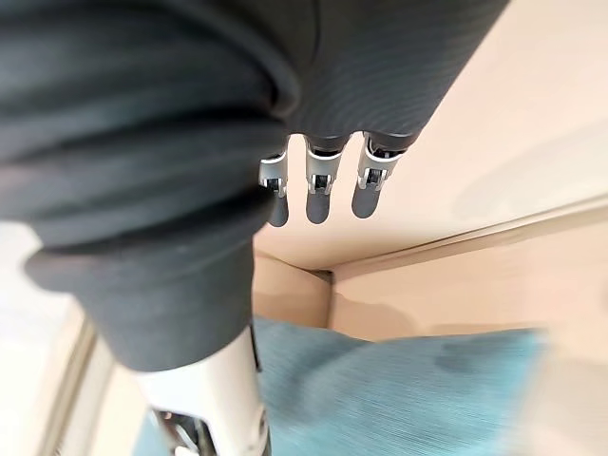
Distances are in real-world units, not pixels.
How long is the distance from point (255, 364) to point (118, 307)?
0.129 ft

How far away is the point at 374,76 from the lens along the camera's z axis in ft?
0.216

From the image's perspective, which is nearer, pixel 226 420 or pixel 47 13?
pixel 47 13

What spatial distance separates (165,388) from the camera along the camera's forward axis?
6.7cm

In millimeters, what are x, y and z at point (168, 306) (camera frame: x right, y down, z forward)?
(-25, 13, 56)

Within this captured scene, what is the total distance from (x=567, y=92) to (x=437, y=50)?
15.7 centimetres

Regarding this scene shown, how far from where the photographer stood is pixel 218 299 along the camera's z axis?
63 mm

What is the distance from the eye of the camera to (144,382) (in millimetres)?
68

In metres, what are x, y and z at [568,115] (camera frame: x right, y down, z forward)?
(0.157, -0.072, 0.165)

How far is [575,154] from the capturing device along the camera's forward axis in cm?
17.9

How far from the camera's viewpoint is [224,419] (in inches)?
2.91

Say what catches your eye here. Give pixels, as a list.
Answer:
- blue cushion (399, 389)

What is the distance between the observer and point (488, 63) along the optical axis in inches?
6.59

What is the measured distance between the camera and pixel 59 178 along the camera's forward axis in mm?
39

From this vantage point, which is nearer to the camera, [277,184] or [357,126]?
[357,126]

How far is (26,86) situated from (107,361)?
23.68 inches

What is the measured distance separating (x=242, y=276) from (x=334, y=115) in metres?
0.050

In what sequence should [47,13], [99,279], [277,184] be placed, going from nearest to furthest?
[47,13]
[99,279]
[277,184]
